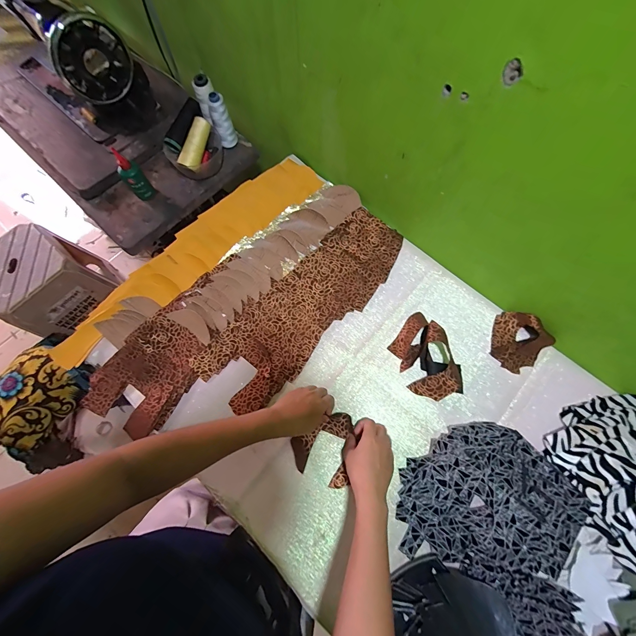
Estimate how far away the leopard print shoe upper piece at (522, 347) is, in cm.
54.7
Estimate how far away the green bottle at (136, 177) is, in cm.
64.1
